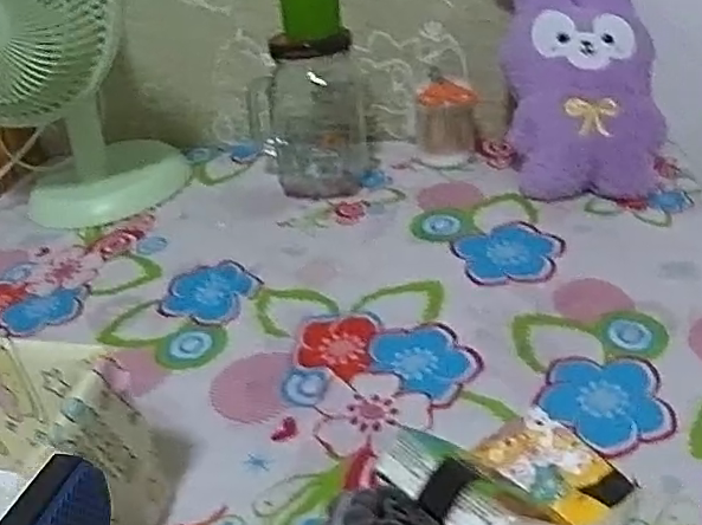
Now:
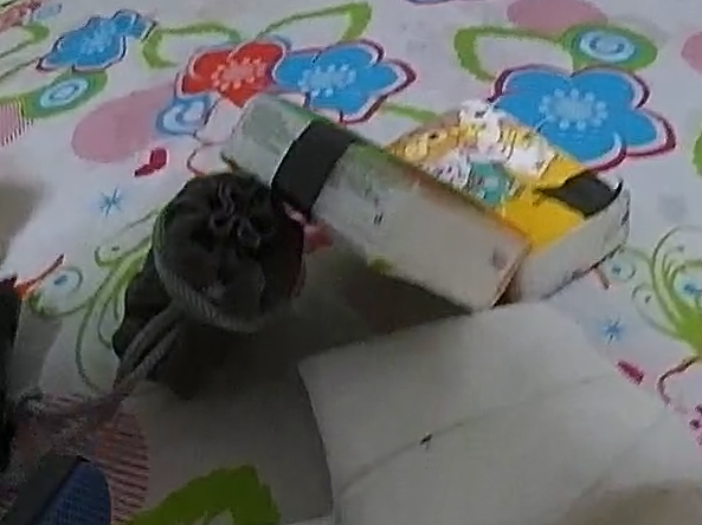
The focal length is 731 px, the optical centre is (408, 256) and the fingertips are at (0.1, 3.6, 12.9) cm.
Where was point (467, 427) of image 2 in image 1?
out of view
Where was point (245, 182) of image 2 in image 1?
[399, 497]
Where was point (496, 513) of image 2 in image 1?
out of view
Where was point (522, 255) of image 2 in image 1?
out of view
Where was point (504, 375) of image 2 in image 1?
out of view
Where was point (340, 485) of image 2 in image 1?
out of view
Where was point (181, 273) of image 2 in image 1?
out of view
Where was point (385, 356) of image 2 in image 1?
out of view
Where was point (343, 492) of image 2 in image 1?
out of view
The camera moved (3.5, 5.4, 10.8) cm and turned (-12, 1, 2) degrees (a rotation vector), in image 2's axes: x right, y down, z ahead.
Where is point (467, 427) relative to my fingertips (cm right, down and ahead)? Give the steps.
Same point in image 1: out of view, so can't triangulate
Depth: about 14.3 cm
Right of the camera = (x - centre x) * depth / focal length = (467 - 408) * 14.3 / 731 = 1.2 cm
Down from the camera = (y - centre y) * depth / focal length = (427 - 256) * 14.3 / 731 = 3.3 cm
Offset = (right, down, depth) - fingertips = (1.2, 3.3, 14.3) - (0.1, 3.6, 12.9) = (1.1, -0.3, 1.4) cm
Between the fingers? maybe
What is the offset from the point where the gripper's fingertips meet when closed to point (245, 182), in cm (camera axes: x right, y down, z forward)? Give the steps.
Same point in image 1: (399, 497)
Lens distortion: too large to triangulate
Depth: about 18.7 cm
Right of the camera = (x - centre x) * depth / focal length = (245 - 408) * 18.7 / 731 = -4.2 cm
Down from the camera = (y - centre y) * depth / focal length = (182 - 256) * 18.7 / 731 = -1.9 cm
Offset = (right, down, depth) - fingertips = (-4.2, -1.9, 18.7) - (0.1, 3.6, 12.9) = (-4.3, -5.5, 5.8) cm
Between the fingers? no
